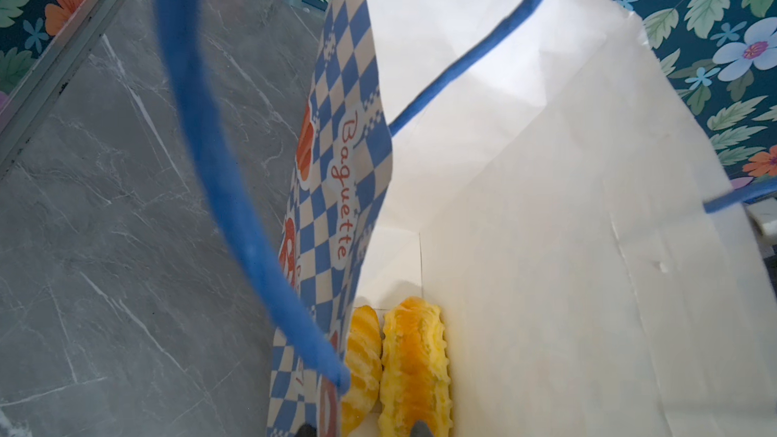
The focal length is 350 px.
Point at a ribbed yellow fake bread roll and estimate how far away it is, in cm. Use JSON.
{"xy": [415, 397], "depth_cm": 29.6}
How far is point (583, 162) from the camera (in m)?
0.203
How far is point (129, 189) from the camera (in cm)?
34.8
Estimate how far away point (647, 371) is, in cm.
17.2
